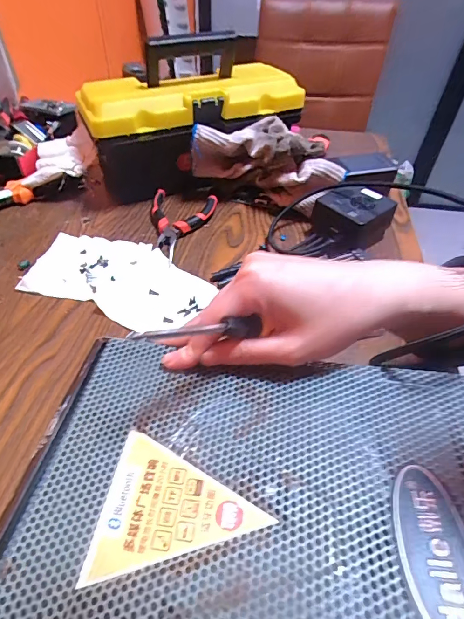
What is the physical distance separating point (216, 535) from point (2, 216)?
0.512 m

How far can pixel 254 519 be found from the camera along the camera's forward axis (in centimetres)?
16.3

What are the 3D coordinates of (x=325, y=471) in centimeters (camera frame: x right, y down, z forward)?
(4.5, 7.9, 18.0)

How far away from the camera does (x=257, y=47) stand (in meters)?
1.232

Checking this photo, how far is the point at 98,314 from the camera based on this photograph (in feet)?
1.269

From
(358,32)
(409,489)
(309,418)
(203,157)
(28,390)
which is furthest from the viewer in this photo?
(358,32)

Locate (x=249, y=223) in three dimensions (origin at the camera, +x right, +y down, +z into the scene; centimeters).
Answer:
(2.4, -11.6, 51.4)

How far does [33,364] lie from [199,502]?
0.817ft

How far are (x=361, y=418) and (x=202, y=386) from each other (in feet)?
0.293

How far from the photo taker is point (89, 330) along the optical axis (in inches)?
14.73

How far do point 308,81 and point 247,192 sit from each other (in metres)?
0.908

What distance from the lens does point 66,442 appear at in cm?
20.5

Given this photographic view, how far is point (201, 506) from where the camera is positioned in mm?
168

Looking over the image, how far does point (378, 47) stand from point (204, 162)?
816 mm

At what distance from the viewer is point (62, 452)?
0.659ft

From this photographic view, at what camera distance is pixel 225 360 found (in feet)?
0.715

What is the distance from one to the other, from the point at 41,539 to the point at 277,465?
11.9 cm

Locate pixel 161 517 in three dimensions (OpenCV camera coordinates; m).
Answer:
(-0.032, 0.095, 0.165)

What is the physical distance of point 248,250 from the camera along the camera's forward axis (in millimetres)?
471

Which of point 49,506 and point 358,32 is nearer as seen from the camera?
point 49,506

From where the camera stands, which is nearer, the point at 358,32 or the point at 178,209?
the point at 178,209

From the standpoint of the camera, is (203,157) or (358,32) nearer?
(203,157)

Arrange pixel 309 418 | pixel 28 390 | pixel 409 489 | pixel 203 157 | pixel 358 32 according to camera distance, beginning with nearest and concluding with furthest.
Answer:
pixel 409 489 → pixel 309 418 → pixel 28 390 → pixel 203 157 → pixel 358 32
